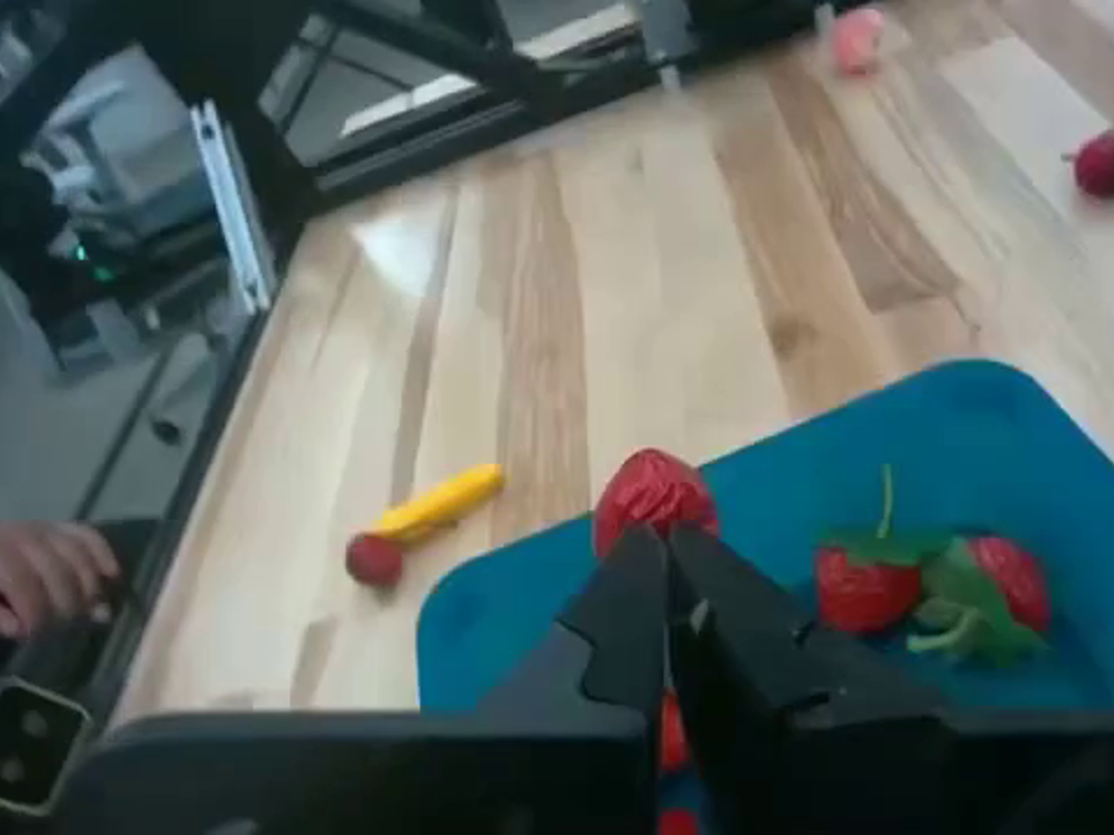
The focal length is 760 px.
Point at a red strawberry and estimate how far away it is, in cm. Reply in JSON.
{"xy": [869, 592], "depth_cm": 22.1}
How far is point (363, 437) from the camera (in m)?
0.40
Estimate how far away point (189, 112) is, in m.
0.53
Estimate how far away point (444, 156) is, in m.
0.57
